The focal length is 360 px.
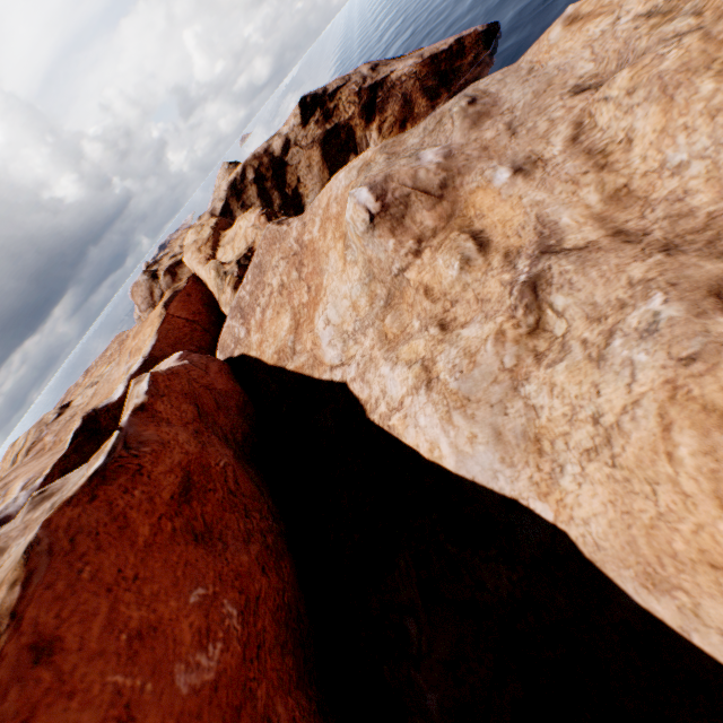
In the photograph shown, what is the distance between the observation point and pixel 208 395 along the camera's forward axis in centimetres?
1816

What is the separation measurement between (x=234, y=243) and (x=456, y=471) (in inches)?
1218

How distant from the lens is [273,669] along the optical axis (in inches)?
343

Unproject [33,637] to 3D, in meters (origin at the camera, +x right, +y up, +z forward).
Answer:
(-5.13, -4.32, 5.66)

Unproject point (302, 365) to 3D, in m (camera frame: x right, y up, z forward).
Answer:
(-3.05, -0.20, 18.56)

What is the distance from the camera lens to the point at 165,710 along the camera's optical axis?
19.8ft

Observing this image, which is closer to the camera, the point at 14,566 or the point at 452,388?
the point at 14,566

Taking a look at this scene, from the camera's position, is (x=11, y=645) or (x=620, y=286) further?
(x=620, y=286)

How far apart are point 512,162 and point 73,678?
16410 millimetres

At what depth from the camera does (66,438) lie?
1244 inches

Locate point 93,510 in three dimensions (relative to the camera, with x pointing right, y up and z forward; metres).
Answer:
(-5.86, -3.24, 7.89)

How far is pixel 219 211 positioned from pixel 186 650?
45.9 meters

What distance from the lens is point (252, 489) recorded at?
1411 cm

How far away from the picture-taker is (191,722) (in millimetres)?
6223

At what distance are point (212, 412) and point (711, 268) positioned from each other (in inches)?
707

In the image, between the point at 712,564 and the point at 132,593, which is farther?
the point at 132,593

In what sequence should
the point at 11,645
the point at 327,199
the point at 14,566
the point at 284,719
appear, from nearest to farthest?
the point at 11,645
the point at 14,566
the point at 284,719
the point at 327,199

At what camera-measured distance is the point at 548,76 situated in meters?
12.9

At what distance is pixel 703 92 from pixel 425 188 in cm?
752

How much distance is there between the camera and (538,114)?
12.4 meters

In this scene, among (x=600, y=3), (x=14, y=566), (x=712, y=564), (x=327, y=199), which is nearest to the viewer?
(x=712, y=564)

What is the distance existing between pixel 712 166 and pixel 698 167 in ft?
0.87

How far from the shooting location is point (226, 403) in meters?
18.9
